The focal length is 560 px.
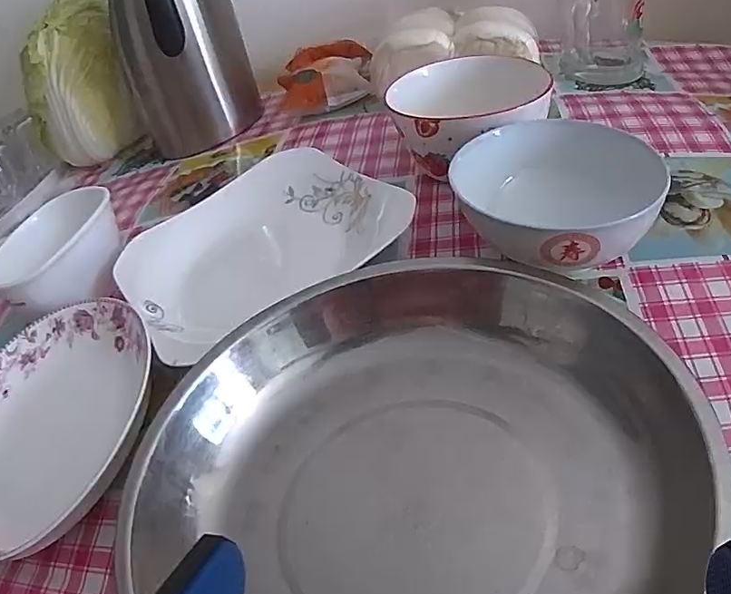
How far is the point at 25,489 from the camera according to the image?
0.875ft

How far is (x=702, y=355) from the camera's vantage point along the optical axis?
0.747 feet

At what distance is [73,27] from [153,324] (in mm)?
410

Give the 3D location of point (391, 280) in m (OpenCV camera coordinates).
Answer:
(0.012, -0.008, 0.272)

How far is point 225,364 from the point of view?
0.846ft

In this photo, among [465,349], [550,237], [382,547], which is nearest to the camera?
[382,547]

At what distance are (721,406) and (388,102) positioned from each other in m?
0.280

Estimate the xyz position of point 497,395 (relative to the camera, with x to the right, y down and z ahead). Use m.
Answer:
(0.058, 0.044, 0.239)

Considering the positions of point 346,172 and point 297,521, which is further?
point 346,172

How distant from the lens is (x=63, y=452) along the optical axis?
0.923ft

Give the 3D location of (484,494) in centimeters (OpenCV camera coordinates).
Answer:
(4.6, 7.8, 20.6)

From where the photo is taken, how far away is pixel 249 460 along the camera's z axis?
248mm

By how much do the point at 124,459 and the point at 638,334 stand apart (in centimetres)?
24.0

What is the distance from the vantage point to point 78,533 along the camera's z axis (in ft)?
0.797

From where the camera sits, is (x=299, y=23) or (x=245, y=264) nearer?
(x=245, y=264)

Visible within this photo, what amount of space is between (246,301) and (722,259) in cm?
28.0

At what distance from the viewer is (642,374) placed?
20.0 centimetres

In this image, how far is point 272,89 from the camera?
0.652 m

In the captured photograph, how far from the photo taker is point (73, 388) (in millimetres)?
319

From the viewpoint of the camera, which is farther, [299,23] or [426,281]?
[299,23]

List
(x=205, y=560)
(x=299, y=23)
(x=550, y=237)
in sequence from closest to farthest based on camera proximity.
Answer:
(x=205, y=560) < (x=550, y=237) < (x=299, y=23)

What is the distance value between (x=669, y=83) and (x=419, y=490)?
0.465 m

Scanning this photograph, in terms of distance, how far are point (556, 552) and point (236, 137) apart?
1.647ft
